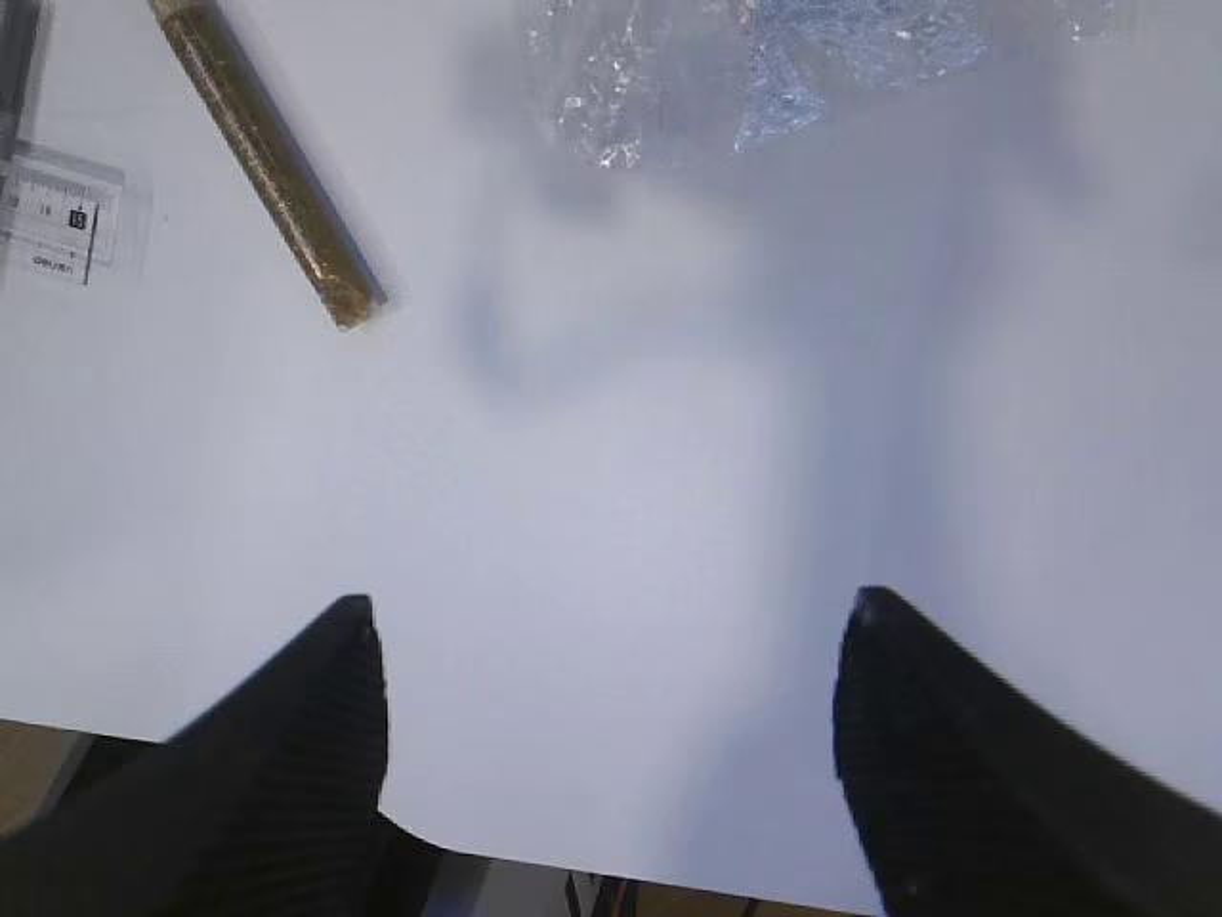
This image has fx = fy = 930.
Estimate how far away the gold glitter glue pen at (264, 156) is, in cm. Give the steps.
Physical span ≈ 1.7 cm
Endpoints: (243, 169), (292, 140)
Apparent span = √((292 − 243)² + (169 − 140)²) = 57 px
Depth = focal length × physical span ÷ apparent span = 930 × 1.7 ÷ 57 = 27.7 cm
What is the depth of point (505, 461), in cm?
29.9
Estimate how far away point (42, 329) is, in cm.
30.3
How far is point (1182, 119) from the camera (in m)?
0.259
